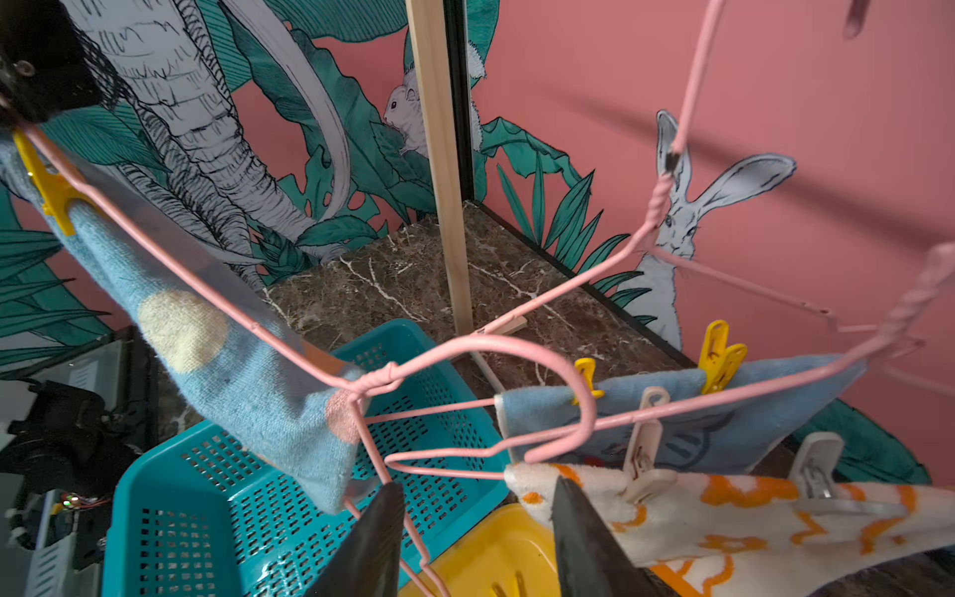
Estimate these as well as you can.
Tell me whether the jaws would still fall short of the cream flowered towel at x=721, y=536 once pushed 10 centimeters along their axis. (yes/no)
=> no
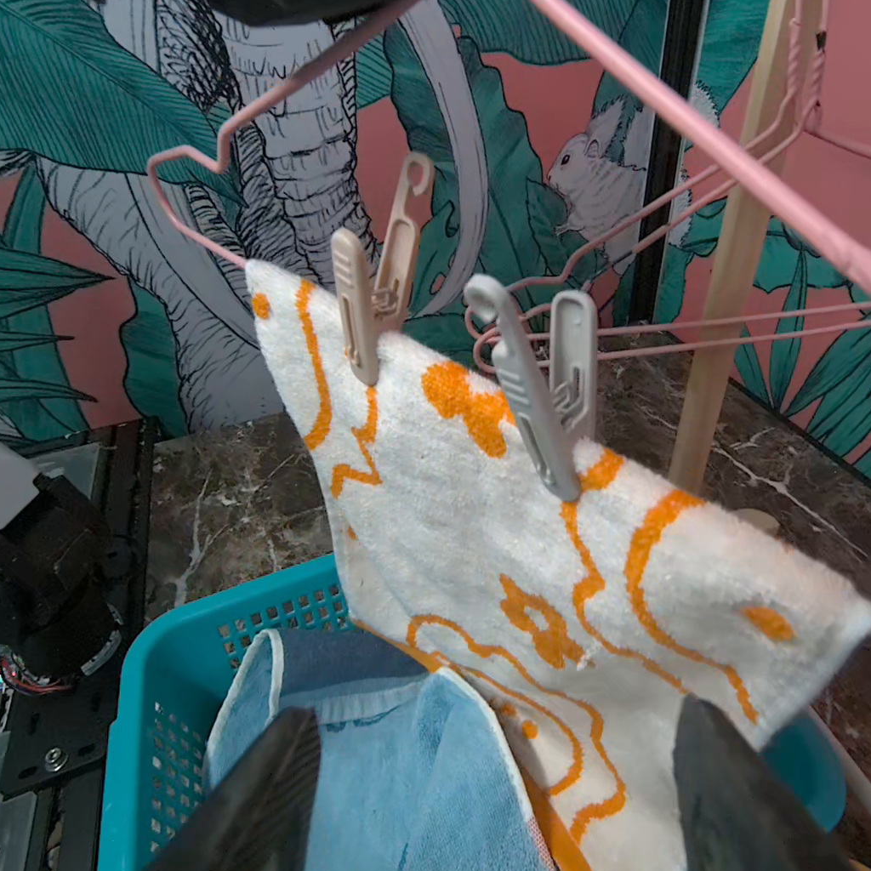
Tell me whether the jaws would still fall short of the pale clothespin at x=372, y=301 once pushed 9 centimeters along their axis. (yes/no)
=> yes
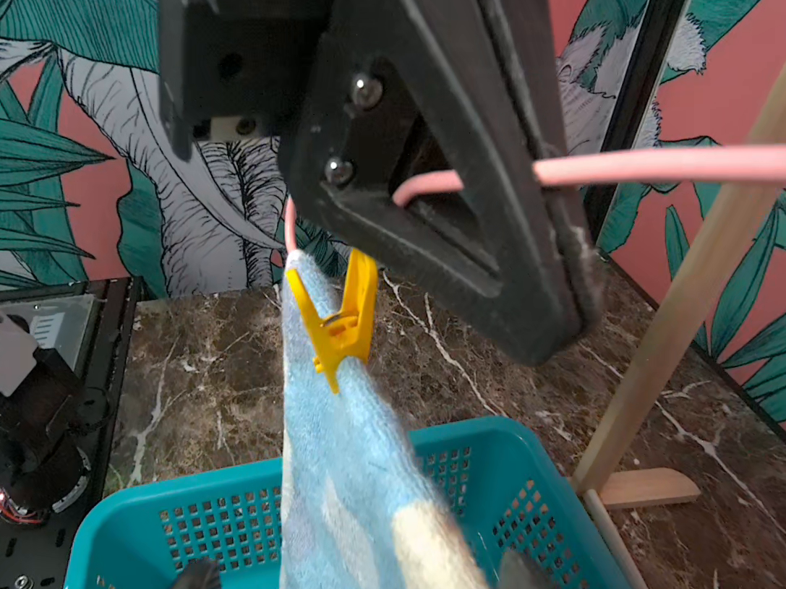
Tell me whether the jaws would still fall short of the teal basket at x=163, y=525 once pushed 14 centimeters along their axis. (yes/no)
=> yes
